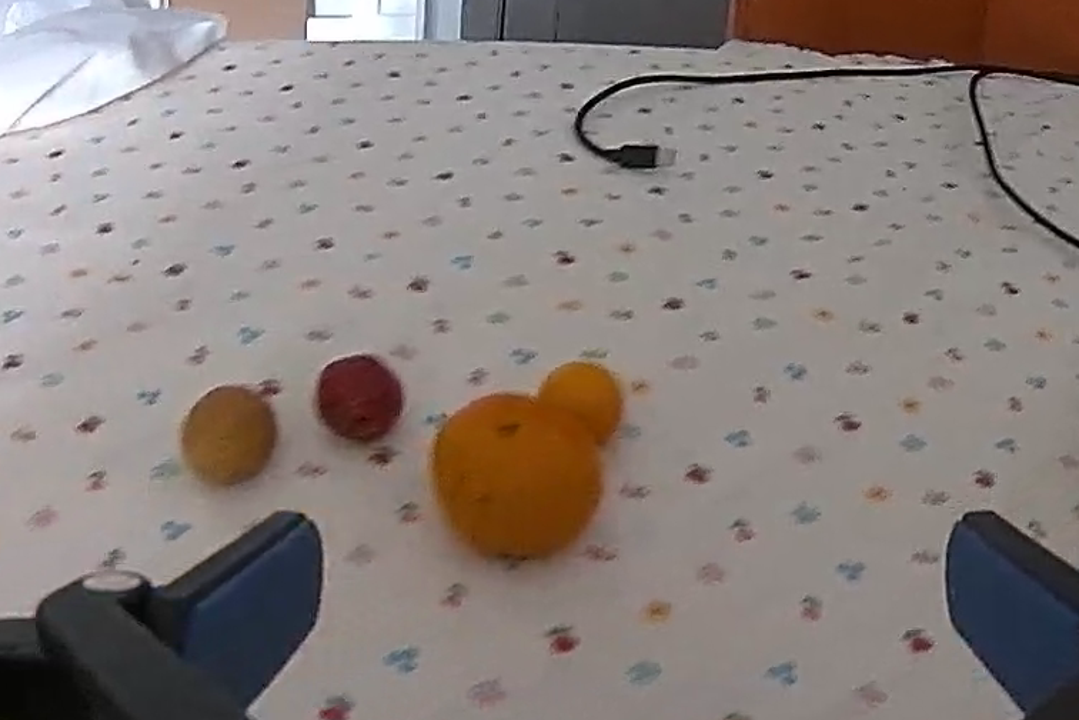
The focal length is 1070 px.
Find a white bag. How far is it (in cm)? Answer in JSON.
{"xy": [62, 43], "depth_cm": 43.7}
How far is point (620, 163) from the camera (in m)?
0.46
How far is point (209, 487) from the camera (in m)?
0.27
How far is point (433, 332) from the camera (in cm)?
34.0
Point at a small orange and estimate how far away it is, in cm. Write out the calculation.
Location: (513, 463)
Edges: (431, 475), (601, 475)
Apparent size = 601 - 431 = 170 px
Real size: about 4.1 cm
Depth = focal length * real size / apparent size = 1070 * 4.1 / 170 = 25.8 cm
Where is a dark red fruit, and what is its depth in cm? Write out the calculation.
Location: (363, 399)
Edges: (316, 398), (403, 398)
Apparent size = 403 - 316 = 87 px
Real size: about 2.4 cm
Depth = focal length * real size / apparent size = 1070 * 2.4 / 87 = 29.5 cm
